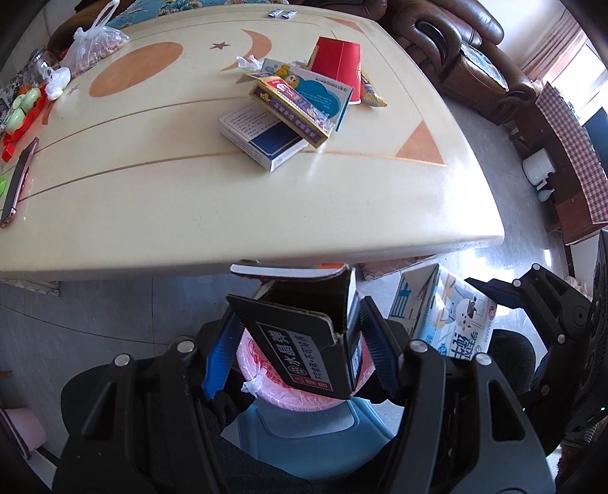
farther one between the spot at pixel [499, 217] and the spot at pixel [175, 162]: the spot at pixel [499, 217]
farther one between the spot at pixel [458, 365] and the spot at pixel [345, 233]: the spot at pixel [345, 233]
farther one between the spot at pixel [446, 363] and the spot at pixel [372, 191]: the spot at pixel [372, 191]
distance from camera to the spot at pixel [290, 316]: 3.5 inches
the spot at pixel [372, 191]–the spot at pixel [446, 363] distance: 8.4 inches
